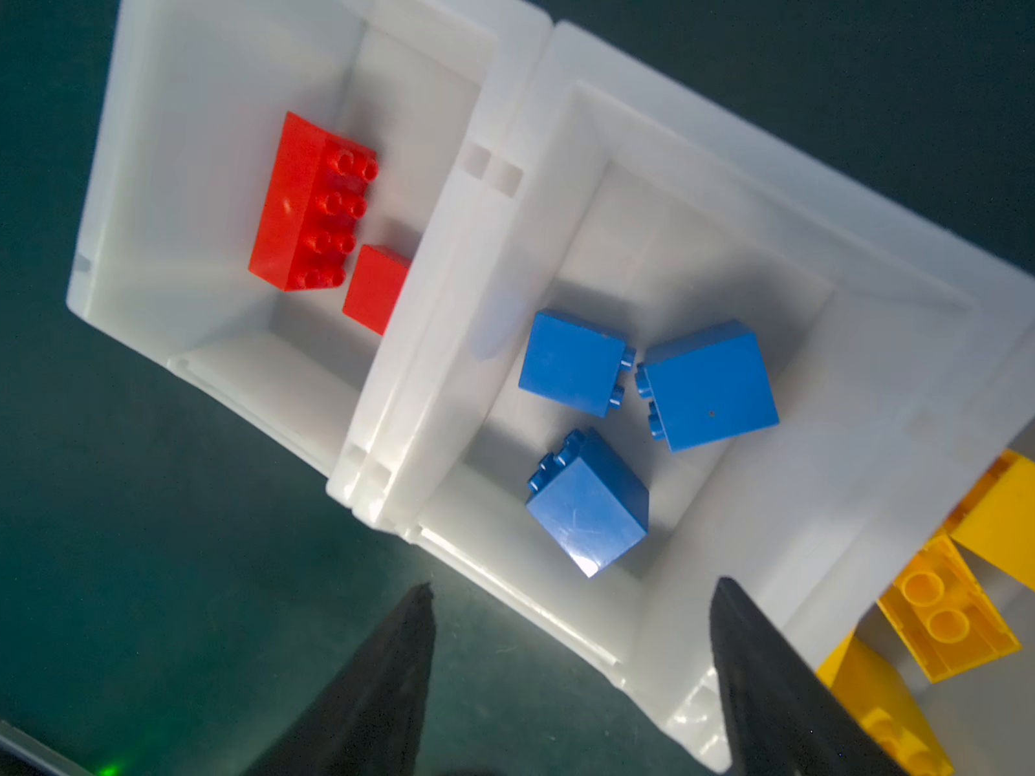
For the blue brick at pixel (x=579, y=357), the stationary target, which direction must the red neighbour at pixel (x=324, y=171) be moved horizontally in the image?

right

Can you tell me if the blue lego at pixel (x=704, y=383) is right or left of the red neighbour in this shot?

right

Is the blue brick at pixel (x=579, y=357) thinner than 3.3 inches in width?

yes

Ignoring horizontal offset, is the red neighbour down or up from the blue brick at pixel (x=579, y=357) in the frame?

up

